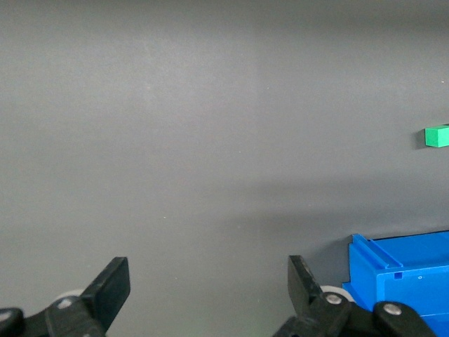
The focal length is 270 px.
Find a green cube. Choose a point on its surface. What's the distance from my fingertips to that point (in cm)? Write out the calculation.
Where the fingertips would meet: at (209, 274), depth ≈ 16.4 cm
Green cube: at (436, 135), depth ≈ 52.0 cm
Forward = object depth − fingertip depth = 52.0 − 16.4 = 35.6 cm
Right of the fingertips ≈ 41.4 cm
Down from the fingertips ≈ -13.1 cm
Straight-line distance = √(forward² + right² + down²) = √(35.6² + 41.4² + (-13.1)²) = 56.2 cm
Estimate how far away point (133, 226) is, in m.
0.579
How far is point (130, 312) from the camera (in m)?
0.620
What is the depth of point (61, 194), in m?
0.564
